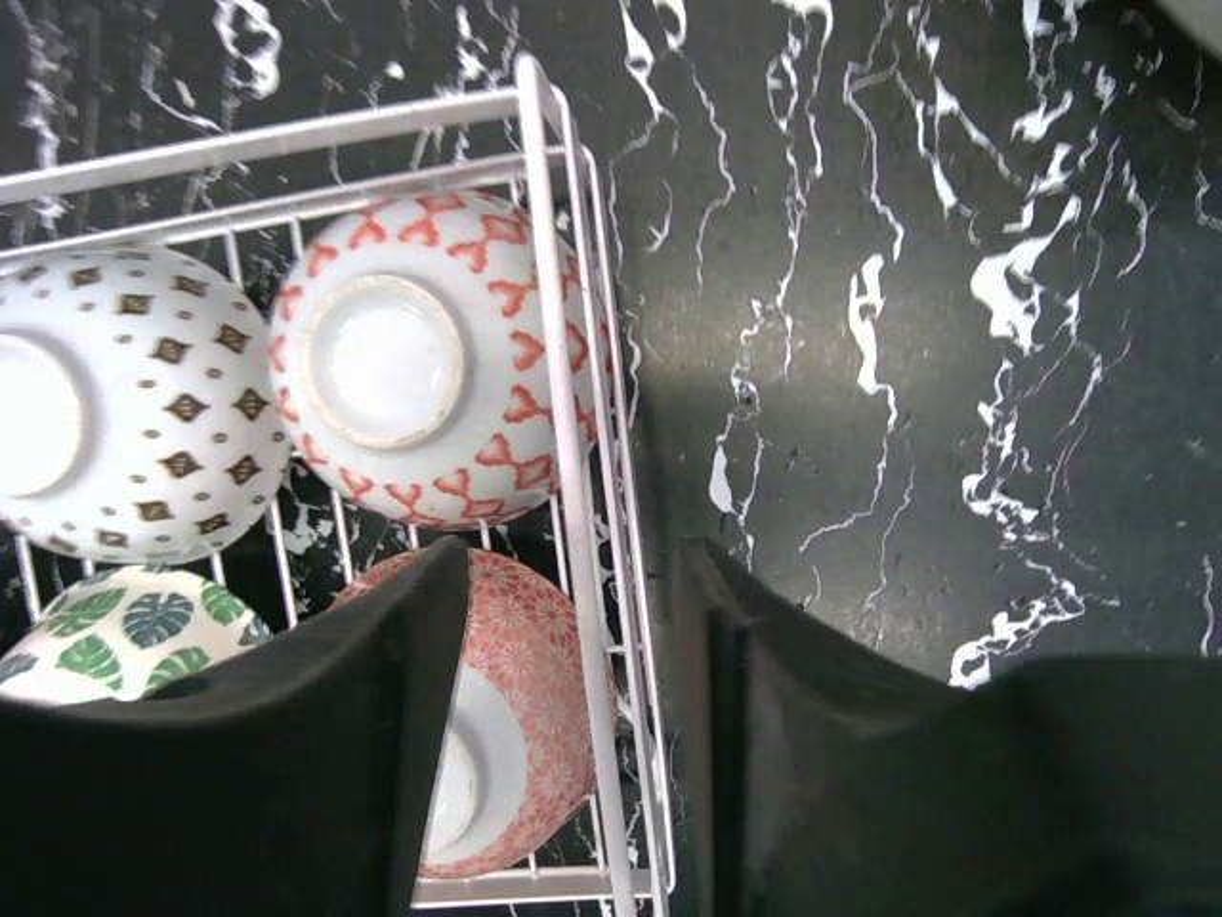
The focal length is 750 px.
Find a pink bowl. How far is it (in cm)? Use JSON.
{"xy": [520, 650], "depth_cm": 23.6}
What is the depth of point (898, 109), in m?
0.281
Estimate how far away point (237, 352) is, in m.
0.248
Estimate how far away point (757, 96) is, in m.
0.286
